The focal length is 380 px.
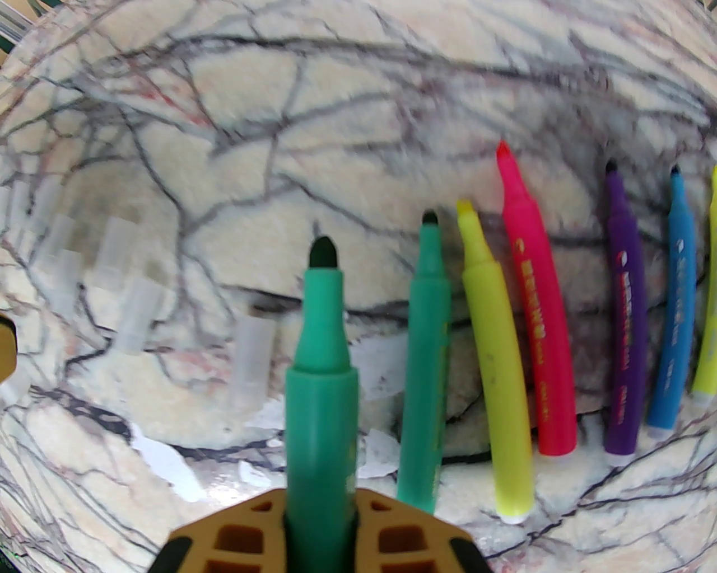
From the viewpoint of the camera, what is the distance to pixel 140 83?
190 mm

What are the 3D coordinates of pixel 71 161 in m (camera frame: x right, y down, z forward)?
(-0.168, -0.086, 0.197)

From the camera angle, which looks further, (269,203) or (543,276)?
(269,203)

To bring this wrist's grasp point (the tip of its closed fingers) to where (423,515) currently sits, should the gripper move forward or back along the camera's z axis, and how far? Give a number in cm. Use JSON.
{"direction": "back", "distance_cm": 2.4}

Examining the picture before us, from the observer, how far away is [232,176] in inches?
6.34

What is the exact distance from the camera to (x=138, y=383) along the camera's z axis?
0.162 metres

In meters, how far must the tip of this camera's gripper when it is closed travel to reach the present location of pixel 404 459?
0.041

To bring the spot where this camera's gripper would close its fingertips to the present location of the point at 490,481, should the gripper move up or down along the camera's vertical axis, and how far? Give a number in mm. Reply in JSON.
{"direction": "down", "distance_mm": 25}

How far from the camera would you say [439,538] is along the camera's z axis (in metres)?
0.057

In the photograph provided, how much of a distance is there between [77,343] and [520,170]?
236mm

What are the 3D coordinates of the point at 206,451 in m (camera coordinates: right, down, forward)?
(-0.051, 0.071, 0.149)

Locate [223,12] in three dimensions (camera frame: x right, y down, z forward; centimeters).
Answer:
(-6.4, -17.8, 18.2)

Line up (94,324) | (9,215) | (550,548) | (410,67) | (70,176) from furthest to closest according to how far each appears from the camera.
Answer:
(9,215) → (70,176) → (94,324) → (410,67) → (550,548)

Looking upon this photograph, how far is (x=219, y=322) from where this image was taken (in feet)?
0.505

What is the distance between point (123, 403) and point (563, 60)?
28.3 centimetres

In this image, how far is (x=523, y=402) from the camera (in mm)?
110

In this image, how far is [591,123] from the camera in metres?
0.123

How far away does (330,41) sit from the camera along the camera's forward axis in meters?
0.159

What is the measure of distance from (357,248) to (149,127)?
13.9 centimetres

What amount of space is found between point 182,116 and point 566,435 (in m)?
0.227

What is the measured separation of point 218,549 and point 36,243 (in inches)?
9.30

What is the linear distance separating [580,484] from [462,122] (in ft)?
0.526

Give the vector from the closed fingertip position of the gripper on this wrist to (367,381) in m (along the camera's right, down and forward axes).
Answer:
(0.014, -0.015, 0.047)

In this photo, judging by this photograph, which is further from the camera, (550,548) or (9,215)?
(9,215)

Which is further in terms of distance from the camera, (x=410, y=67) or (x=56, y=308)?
(x=56, y=308)

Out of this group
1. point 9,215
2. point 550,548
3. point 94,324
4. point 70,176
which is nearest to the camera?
point 550,548

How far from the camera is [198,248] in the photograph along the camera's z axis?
16.1cm
